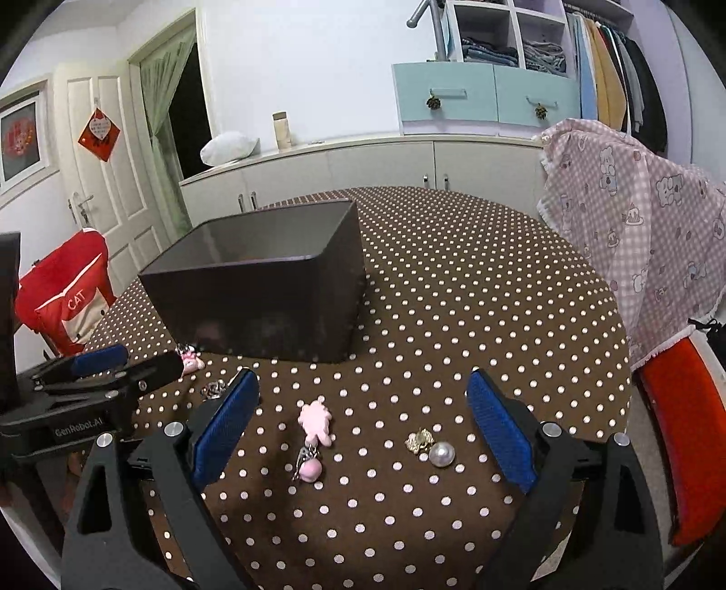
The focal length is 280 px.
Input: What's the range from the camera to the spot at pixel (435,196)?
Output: 0.391 m
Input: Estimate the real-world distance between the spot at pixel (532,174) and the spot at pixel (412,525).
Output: 1.043 m
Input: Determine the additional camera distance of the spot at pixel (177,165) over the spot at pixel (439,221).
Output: 1.590 m
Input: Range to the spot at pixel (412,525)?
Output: 0.080 m
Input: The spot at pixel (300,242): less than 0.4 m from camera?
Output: Yes
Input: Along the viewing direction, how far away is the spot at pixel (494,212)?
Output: 0.322 m
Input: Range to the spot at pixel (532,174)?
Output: 0.780 m
